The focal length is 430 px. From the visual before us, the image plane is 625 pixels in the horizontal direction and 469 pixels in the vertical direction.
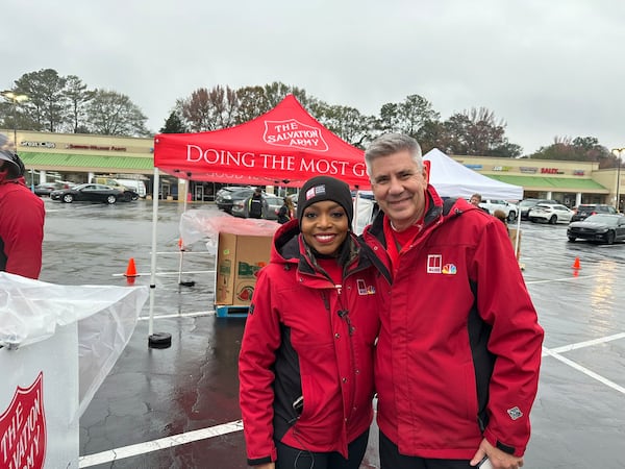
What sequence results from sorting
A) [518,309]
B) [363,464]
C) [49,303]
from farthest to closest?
1. [363,464]
2. [49,303]
3. [518,309]

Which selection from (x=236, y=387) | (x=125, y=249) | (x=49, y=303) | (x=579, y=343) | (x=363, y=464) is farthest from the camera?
(x=125, y=249)

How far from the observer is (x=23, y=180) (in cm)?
257

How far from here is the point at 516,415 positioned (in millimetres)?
1468

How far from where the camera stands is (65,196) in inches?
1249

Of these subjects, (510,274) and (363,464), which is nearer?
(510,274)

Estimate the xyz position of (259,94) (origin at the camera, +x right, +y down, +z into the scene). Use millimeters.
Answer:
(-6247, -16637, 50781)

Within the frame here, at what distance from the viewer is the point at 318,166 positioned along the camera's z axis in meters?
5.26

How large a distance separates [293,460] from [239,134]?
13.5 ft

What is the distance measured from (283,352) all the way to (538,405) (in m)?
3.39

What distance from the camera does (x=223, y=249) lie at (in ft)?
20.4

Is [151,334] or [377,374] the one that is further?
[151,334]

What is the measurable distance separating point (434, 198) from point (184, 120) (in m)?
57.0

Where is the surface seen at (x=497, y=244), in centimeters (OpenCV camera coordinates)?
(65, 4, 151)

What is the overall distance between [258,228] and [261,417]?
15.5 ft

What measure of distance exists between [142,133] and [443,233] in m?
66.2

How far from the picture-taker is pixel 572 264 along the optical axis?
1380cm

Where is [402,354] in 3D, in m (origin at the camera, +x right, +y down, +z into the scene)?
(0.34, 0.45, 1.60)

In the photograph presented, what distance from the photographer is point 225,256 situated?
6203 millimetres

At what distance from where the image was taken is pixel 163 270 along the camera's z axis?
31.4 feet

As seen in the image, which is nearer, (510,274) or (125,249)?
(510,274)

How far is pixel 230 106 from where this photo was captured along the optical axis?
5256cm

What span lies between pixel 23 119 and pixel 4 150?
224 feet
